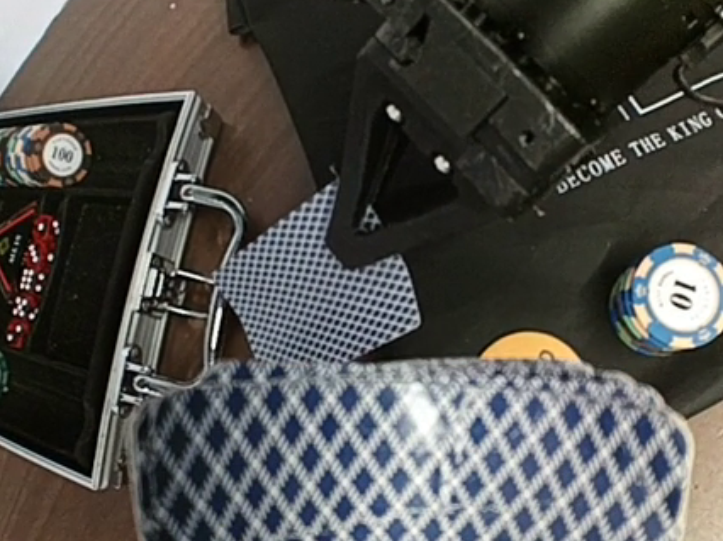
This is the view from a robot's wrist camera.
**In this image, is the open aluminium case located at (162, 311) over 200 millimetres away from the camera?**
yes

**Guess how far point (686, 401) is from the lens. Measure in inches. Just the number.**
7.6

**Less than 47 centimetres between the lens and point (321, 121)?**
yes

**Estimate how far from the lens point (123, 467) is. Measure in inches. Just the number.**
10.2

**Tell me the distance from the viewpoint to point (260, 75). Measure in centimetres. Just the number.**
31.2

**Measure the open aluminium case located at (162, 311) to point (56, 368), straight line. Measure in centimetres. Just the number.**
7.8

